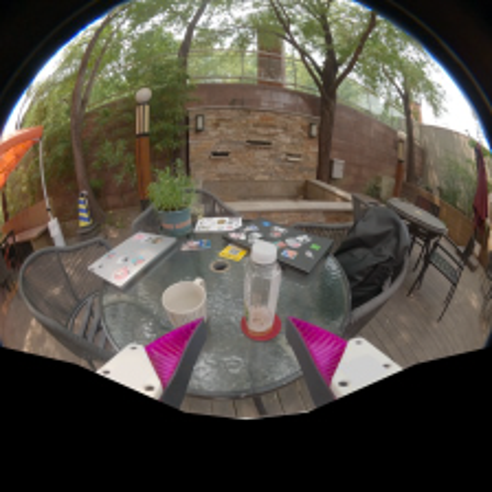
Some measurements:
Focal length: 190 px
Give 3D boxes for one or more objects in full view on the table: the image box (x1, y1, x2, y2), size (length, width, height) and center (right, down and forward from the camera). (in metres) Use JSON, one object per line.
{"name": "white mug", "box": [163, 277, 206, 327], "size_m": [0.093, 0.087, 0.082], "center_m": [-0.124, 0.135, 0.367]}

